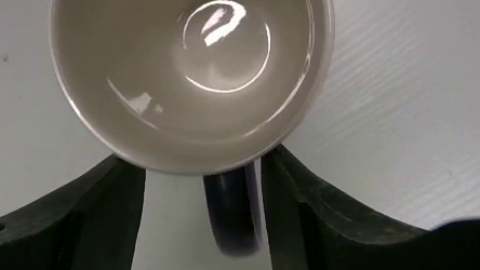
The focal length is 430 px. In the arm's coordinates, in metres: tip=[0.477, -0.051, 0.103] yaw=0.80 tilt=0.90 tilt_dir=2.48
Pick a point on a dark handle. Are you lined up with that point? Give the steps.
Dark handle: at (231, 215)
Where the gripper would land if lowered straight down: (202, 149)
Gap right in the image ≈ 0.011 m
Gap up in the image ≈ -0.020 m
Image right, in the arm's axes = (cos(yaw), sin(yaw)) = (cos(0.80), sin(0.80)) = (0.697, 0.717)
Image up, in the arm's axes = (-sin(yaw), cos(yaw)) = (-0.717, 0.697)
Move = gap right × image right + gap up × image up = 0.011 × (0.697, 0.717) + (-0.020) × (-0.717, 0.697) = (0.022, -0.006) m
Target = tip + move = (0.477, -0.051) + (0.022, -0.006) = (0.499, -0.057) m
Distance to move = √(0.022² + (-0.006)²) = 0.023 m
Lined up (within 0.02 m)? 0.023 ≥ 0.02, so no
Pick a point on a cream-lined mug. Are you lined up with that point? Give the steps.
Cream-lined mug: at (192, 21)
Where the gripper would land if lowered straight down: (202, 149)
Gap right in the image ≈ -0.002 m
Gap up in the image ≈ 0.044 m
Image right, in the arm's axes = (cos(yaw), sin(yaw)) = (cos(0.80), sin(0.80)) = (0.697, 0.717)
Image up, in the arm's axes = (-sin(yaw), cos(yaw)) = (-0.717, 0.697)
Move = gap right × image right + gap up × image up = -0.002 × (0.697, 0.717) + 0.044 × (-0.717, 0.697) = (-0.033, 0.029) m
Target = tip + move = (0.477, -0.051) + (-0.033, 0.029) = (0.444, -0.022) m
Distance to move = √((-0.033)² + 0.029²) = 0.044 m
Lined up (within 0.02 m)? 0.044 ≥ 0.02, so no
